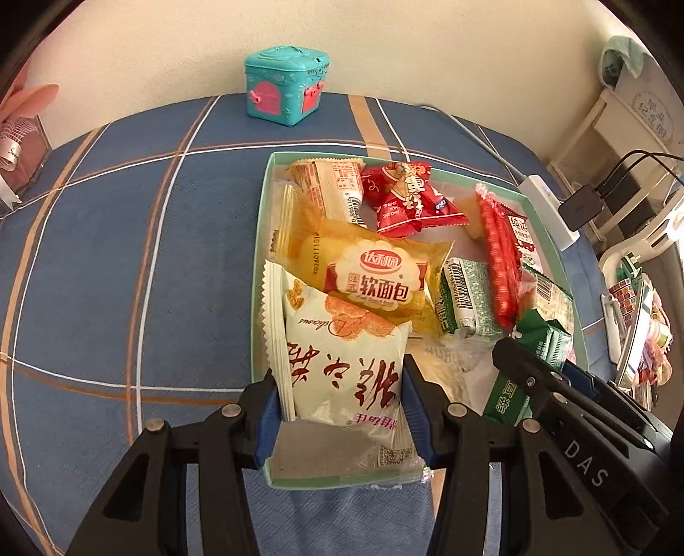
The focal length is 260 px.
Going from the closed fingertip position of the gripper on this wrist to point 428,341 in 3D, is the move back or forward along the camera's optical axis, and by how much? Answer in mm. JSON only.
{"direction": "forward", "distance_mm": 35}

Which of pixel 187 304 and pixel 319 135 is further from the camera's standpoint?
pixel 319 135

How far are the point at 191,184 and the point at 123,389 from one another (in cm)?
18.1

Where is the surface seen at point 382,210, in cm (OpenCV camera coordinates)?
(2.9, -5.8, 17.5)

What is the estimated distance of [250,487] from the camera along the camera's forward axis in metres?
0.122

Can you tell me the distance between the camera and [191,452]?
0.061m

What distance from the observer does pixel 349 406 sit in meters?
0.098

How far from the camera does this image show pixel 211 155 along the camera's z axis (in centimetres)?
21.5

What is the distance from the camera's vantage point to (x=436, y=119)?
0.327 m

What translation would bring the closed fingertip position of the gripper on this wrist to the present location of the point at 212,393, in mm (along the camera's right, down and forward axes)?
(-79, 27, 11)

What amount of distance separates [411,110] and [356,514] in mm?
478

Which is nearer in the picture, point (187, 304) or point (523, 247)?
point (187, 304)

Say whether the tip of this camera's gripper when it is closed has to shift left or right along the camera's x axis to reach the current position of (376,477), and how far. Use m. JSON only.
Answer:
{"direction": "right", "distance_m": 0.019}

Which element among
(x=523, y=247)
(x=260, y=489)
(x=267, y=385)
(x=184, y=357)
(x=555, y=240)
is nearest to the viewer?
(x=267, y=385)

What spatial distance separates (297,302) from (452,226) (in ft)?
0.591

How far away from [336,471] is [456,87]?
1.700 feet

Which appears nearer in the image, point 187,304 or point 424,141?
point 187,304

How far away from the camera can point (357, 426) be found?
0.100 meters

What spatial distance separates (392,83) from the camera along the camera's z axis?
304 mm

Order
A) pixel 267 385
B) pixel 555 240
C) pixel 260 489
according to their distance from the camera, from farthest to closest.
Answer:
pixel 555 240 → pixel 260 489 → pixel 267 385

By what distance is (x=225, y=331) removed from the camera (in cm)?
15.8

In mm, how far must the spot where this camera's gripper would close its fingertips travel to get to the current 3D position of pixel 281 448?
65

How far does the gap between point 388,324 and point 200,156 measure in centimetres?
24.5

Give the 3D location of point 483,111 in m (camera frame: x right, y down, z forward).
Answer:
(0.263, -0.335, 0.344)

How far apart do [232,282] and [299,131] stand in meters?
0.193

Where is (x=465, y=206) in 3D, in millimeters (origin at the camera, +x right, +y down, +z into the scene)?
(110, -76, 204)

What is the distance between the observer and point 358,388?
0.099m
